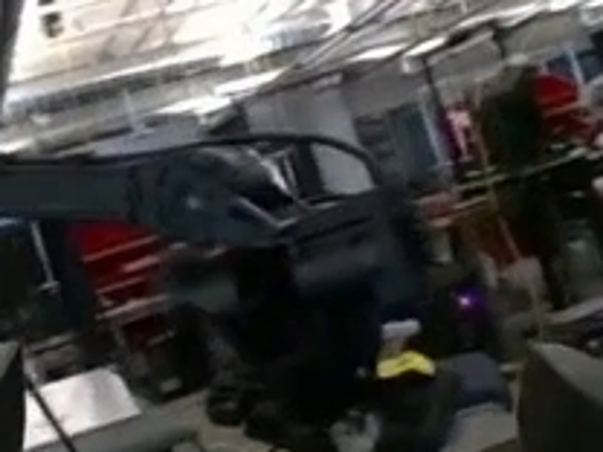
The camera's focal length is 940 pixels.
Compare the spot at (x=157, y=218) with the spot at (x=169, y=76): which one is closer to the camera?
Answer:
The spot at (x=157, y=218) is nearer.
Compare the spot at (x=529, y=189) with the spot at (x=334, y=285): which one is closer to the camera?
Answer:
The spot at (x=334, y=285) is nearer.
Compare the spot at (x=363, y=302) with the spot at (x=392, y=21): which one is closer to the camera?
Answer:
The spot at (x=363, y=302) is nearer.
Depth to the spot at (x=331, y=424), please.
Answer:
60.4 centimetres or so.
What is the direct line distance between the spot at (x=392, y=21) and the spot at (x=331, y=424)?
Answer:
They're about 508.6 centimetres apart.
If you stretched a string from the spot at (x=529, y=189) straight to the spot at (x=363, y=302), how long would it be?
Answer:
Just about 464.5 centimetres.
